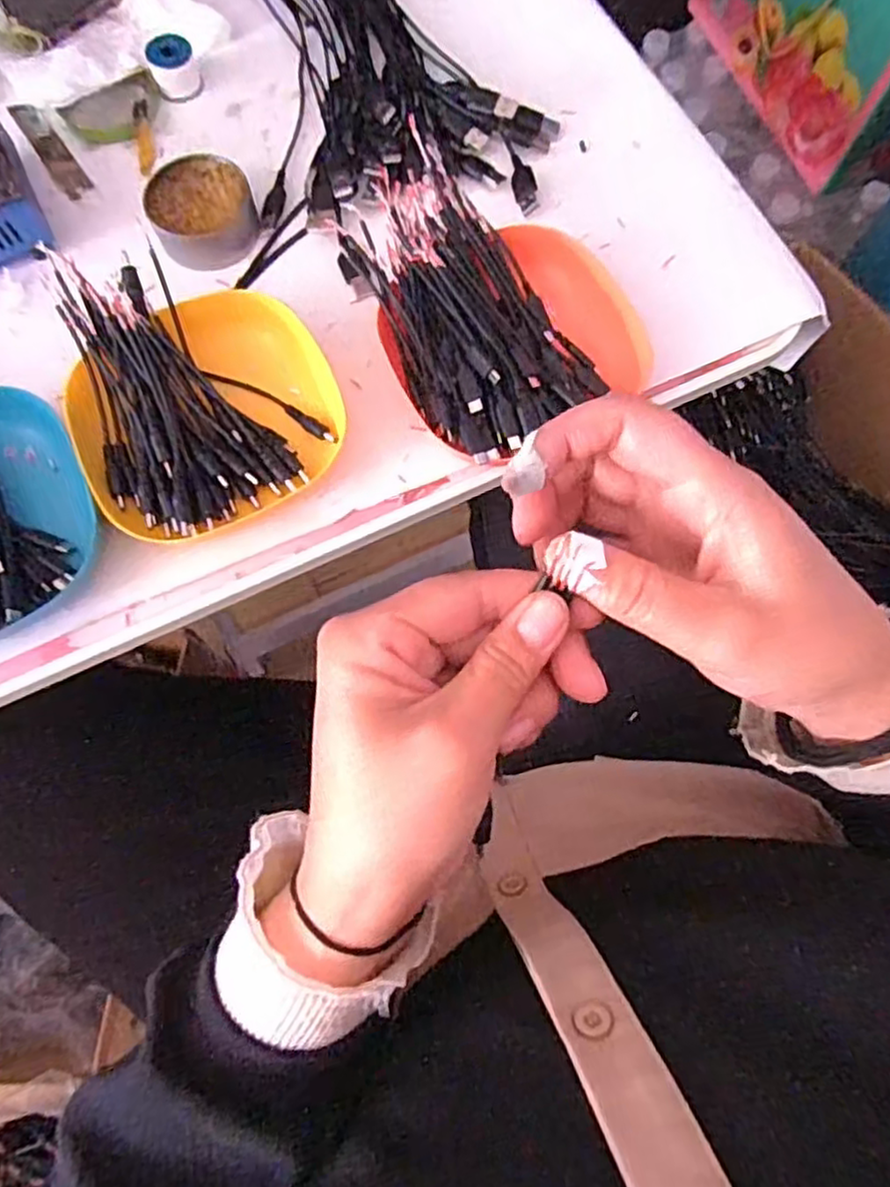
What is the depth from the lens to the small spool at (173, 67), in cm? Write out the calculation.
Opposite edges: (160, 34), (187, 101)
Real size across the line of sight ≈ 4.8 cm
Size in the image = √((187 - 160)² + (101 - 34)²) = 72 px
Focal length ≈ 700 px
Distance = focal length × real size / size in the image = 700 × 4.8 / 72 = 46.7 cm
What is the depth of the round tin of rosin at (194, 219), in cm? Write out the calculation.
Opposite edges: (143, 211), (257, 211)
Real size across the line of sight ≈ 7.1 cm
Size in the image = 257 - 143 = 114 px
Distance = focal length × real size / size in the image = 700 × 7.1 / 114 = 43.6 cm
